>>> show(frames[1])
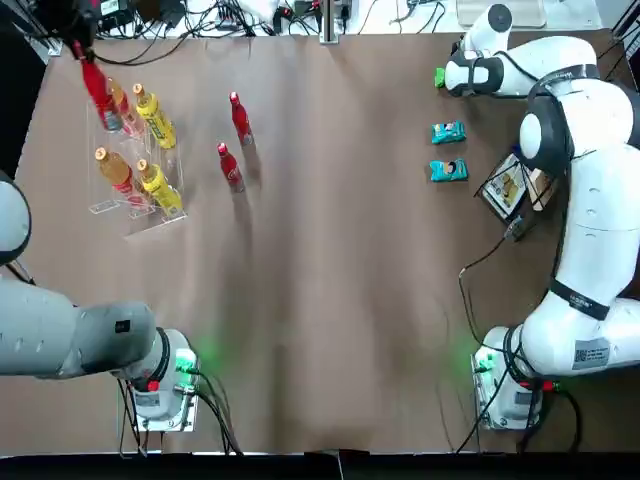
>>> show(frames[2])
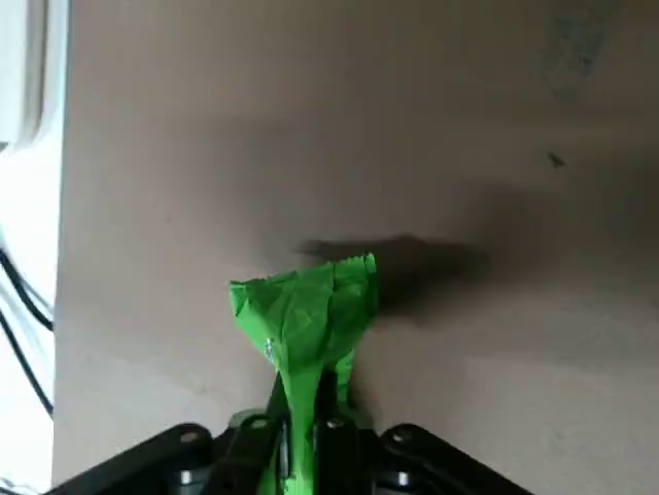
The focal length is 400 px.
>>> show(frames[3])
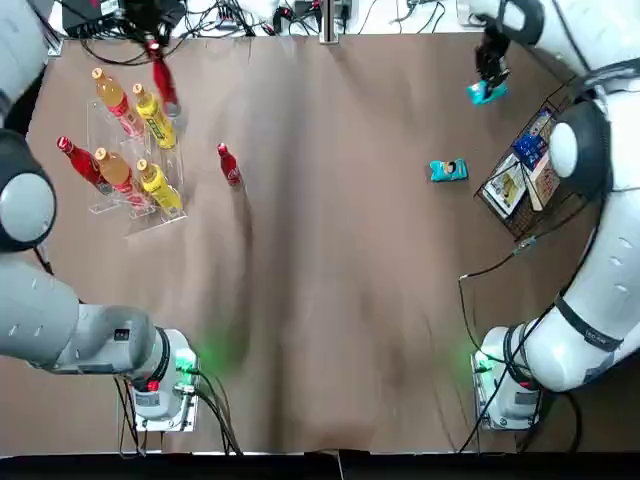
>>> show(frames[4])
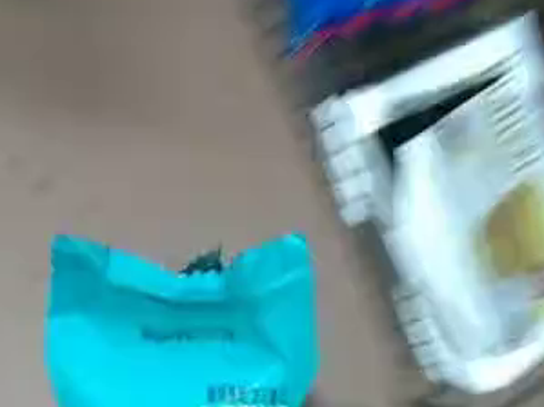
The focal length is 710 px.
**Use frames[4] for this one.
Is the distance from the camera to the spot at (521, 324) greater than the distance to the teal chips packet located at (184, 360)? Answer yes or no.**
Yes.

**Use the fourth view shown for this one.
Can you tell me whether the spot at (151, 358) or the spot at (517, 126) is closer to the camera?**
The spot at (151, 358).

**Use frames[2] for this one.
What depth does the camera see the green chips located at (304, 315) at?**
Approximately 127 millimeters.

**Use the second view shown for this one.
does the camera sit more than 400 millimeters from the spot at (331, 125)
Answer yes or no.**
No.

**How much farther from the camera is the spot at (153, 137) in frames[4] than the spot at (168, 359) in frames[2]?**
128 millimeters.

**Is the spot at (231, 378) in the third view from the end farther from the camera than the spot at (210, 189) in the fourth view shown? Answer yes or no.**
No.

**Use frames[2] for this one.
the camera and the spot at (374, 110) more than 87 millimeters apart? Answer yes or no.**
Yes.

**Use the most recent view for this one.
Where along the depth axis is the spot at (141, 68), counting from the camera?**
Approximately 342 millimeters.

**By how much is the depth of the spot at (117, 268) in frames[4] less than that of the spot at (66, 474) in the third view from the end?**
122 millimeters.

